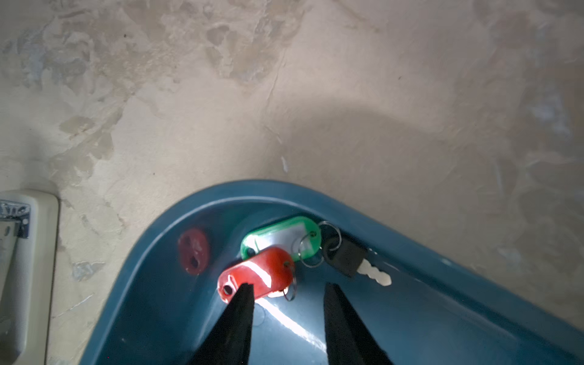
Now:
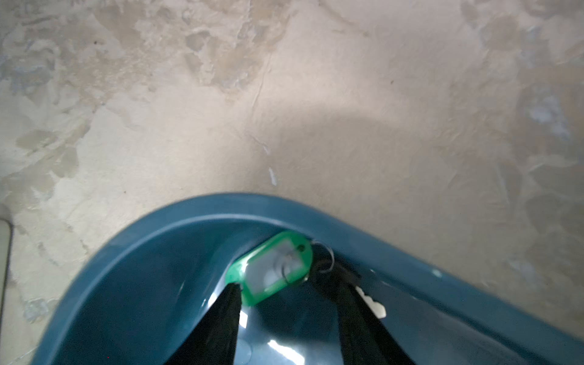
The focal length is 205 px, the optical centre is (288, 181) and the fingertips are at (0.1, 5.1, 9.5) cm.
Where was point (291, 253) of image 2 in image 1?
[303, 237]
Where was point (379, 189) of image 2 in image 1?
[382, 178]
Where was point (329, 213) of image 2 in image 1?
[336, 199]
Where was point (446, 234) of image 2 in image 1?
[442, 222]
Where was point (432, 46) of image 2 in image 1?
[441, 43]
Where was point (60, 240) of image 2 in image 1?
[100, 213]
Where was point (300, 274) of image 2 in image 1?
[310, 254]
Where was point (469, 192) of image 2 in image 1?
[466, 185]
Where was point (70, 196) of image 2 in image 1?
[107, 175]
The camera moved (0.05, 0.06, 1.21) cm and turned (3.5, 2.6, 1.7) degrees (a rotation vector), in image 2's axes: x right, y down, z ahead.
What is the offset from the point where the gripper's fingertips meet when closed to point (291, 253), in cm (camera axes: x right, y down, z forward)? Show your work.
In image 1: (303, 237)
Lens distortion: small
Without the rotation = (303, 237) rotated by (-3.5, -2.6, -1.7) degrees = (296, 250)
Shift in x = 296 − 291 = 5 px, too small to triangulate
Depth by eye ≈ 10.2 cm
Right of the camera ≈ 0.2 cm
Down from the camera ≈ 3.3 cm
From the fingertips = (right, down, depth) − fingertips = (0.2, 3.3, 10.2) − (0.1, 5.1, 9.5) = (0.1, -1.8, 0.7) cm
Between the fingers? maybe
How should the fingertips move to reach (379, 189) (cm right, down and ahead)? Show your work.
In image 1: (382, 178)
Lens distortion: small
Without the rotation = (382, 178) rotated by (-3.5, -2.6, -1.7) degrees = (371, 188)
Shift in x = 371 − 379 = -8 px, too small to triangulate
Depth by eye ≈ 10.7 cm
Right of the camera = (x − centre x) × depth ÷ focal length = (379 − 288) × 10.7 ÷ 205 = 4.7 cm
Down from the camera = (y − centre y) × depth ÷ focal length = (189 − 181) × 10.7 ÷ 205 = 0.4 cm
From the fingertips = (right, down, depth) − fingertips = (4.7, 0.4, 10.7) − (0.1, 5.1, 9.5) = (4.6, -4.7, 1.2) cm
Between the fingers? no
